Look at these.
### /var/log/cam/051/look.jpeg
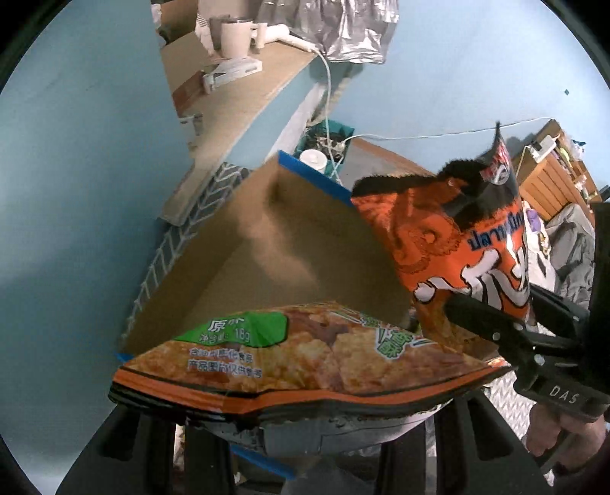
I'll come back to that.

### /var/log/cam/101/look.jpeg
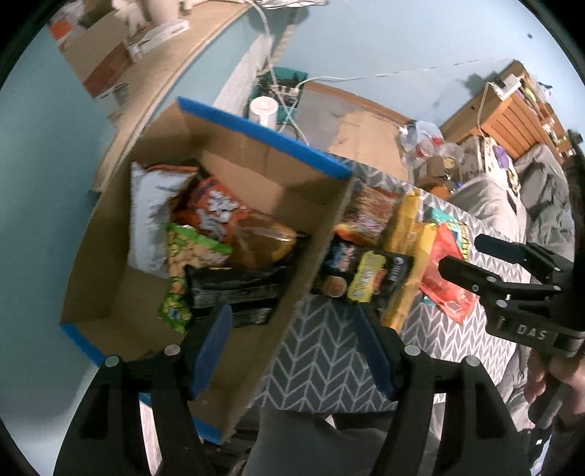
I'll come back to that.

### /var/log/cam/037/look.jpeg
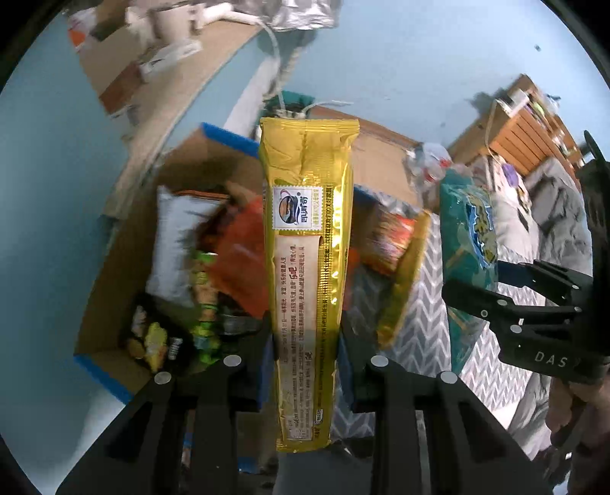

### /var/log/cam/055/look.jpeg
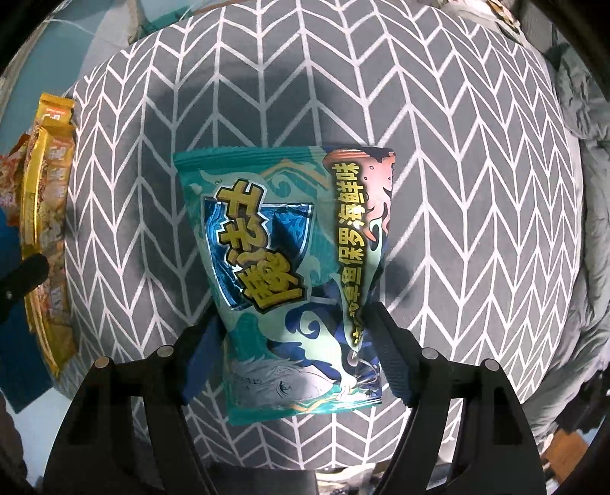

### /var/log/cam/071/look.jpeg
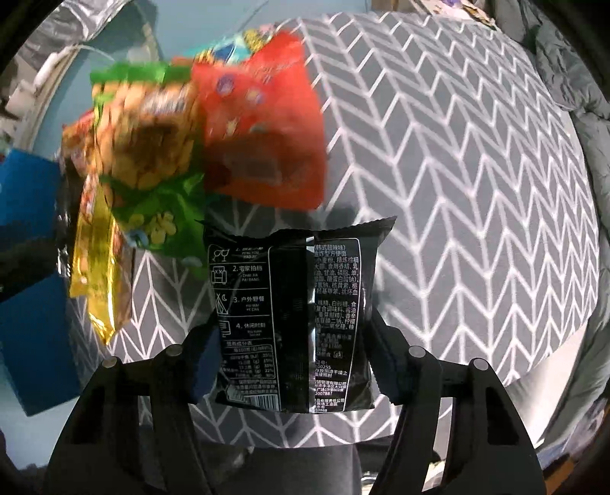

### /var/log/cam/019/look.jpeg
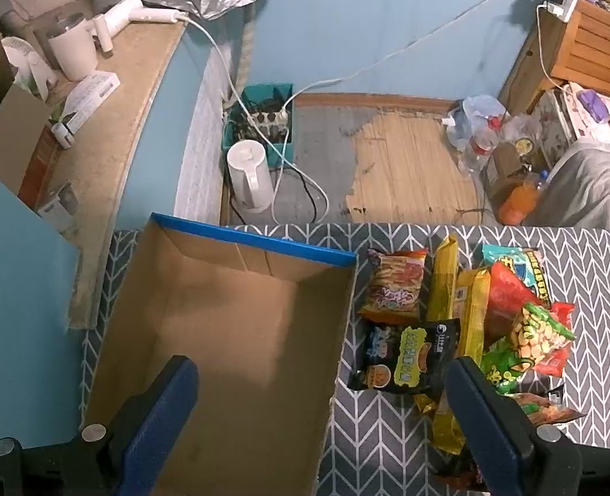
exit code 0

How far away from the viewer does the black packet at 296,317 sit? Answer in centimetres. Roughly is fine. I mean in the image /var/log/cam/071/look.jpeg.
9cm.

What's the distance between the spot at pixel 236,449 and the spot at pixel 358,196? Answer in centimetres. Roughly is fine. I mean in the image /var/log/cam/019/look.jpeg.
105cm.

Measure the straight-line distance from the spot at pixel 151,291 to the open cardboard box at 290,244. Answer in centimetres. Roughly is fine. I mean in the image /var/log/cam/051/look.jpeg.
22cm.

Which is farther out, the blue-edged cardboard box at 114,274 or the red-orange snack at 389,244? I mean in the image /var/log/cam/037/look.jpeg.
The red-orange snack.

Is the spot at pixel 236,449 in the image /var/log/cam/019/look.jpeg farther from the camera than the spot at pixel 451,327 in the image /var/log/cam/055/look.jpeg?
Yes.

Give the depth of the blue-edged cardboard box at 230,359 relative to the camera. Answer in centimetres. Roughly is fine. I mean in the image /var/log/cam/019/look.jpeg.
39cm.

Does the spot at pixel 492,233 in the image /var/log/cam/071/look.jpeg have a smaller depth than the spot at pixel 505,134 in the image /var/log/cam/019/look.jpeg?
Yes.

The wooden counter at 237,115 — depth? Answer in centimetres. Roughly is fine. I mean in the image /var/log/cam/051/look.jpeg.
37cm.

